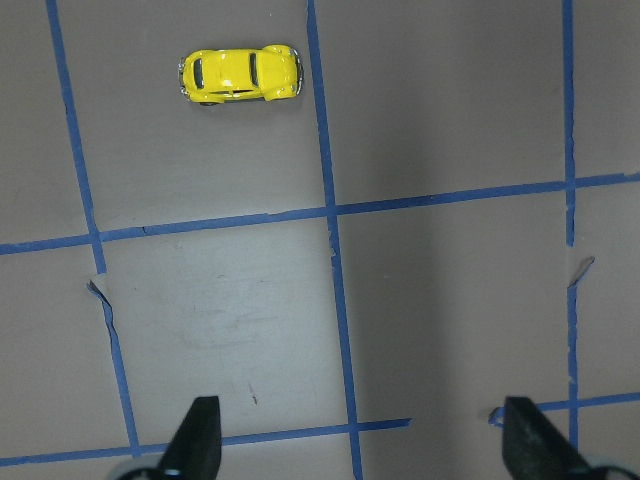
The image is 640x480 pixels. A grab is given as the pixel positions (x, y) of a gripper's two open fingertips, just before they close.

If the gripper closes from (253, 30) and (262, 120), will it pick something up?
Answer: Yes

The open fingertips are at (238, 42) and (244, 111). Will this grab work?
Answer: Yes

